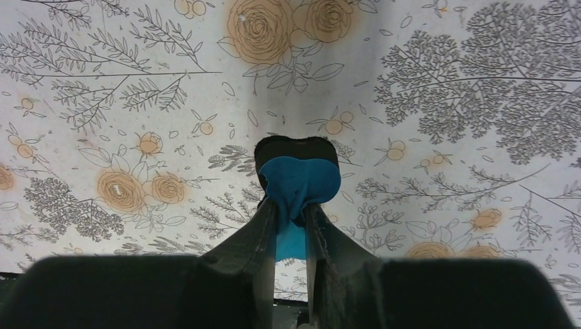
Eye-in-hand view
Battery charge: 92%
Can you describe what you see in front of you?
I'm looking down at a pale surface printed with outlined leaves, sprigs and tan, rose-like flowers. In the middle, a dark object with a rounded end lies partly covered by something bright blue, right at the tips of my dark gripper. The gripper fills much of the bottom of the view.
Estimate the true distance between point 561,132 and the point at 299,181.
0.188 meters
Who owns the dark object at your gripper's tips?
Can't tell from a photo.
Quick one: depth of point 286,279?
0.272 meters
I need the depth offset of point 563,84 relative to the point at 299,181, please.
0.052 meters
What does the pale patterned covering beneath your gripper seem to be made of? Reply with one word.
Fabric
Pick the nearer of point 181,128 and point 23,181.
point 181,128
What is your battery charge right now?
My battery charge is 92%.
